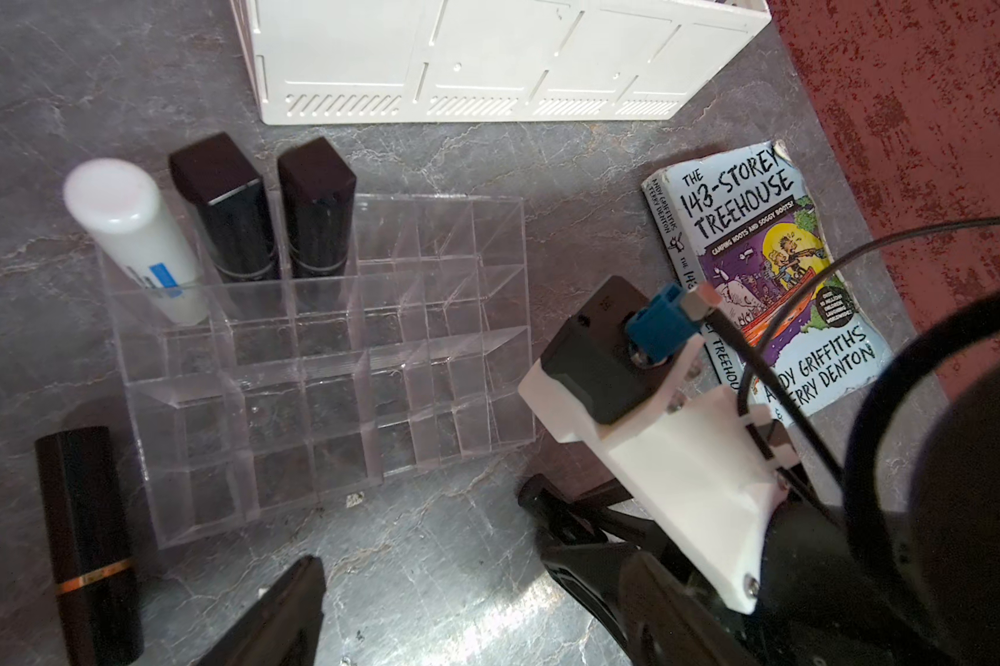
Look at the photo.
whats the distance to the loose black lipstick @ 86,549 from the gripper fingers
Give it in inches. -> 5.5 in
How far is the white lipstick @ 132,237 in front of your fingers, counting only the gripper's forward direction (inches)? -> 1.5 in
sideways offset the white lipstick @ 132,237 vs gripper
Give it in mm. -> left by 85 mm
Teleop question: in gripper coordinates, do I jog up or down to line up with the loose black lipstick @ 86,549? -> down
